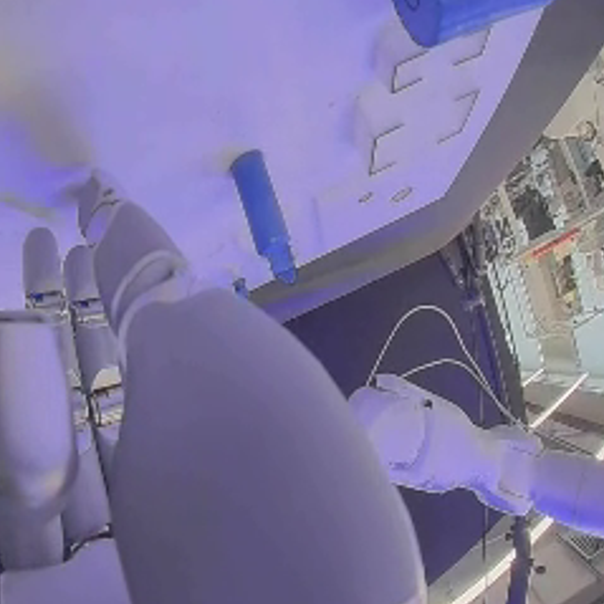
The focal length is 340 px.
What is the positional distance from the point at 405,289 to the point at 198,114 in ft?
2.60

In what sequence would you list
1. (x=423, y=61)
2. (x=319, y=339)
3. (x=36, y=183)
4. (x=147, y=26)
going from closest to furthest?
(x=147, y=26), (x=36, y=183), (x=423, y=61), (x=319, y=339)

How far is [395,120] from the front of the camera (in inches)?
7.20

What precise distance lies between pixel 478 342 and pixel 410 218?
500 millimetres

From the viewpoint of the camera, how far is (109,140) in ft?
0.40

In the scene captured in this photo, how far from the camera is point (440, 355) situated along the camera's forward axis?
851 millimetres

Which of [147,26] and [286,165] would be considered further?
[286,165]

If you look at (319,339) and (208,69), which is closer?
(208,69)

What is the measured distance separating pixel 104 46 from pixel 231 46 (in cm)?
4.7

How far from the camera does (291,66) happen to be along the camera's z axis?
0.14 m

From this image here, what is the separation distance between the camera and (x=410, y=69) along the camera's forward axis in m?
0.16

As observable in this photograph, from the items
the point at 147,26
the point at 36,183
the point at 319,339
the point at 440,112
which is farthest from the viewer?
the point at 319,339

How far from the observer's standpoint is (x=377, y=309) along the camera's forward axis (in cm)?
86.7

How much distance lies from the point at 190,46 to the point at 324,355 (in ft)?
2.55

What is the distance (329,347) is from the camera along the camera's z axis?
85.8 centimetres

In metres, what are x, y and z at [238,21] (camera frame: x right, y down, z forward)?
(-0.017, -0.081, 0.108)

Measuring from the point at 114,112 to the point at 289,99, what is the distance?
82mm

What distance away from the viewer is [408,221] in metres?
0.47

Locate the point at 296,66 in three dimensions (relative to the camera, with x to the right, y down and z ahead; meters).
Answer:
(0.003, -0.082, 0.142)

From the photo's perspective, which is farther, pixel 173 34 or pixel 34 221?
pixel 34 221

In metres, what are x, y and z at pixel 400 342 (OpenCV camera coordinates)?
(0.246, 0.076, 0.855)

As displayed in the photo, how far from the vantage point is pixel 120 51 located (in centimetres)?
9.2

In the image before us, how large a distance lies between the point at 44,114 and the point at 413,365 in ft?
2.82
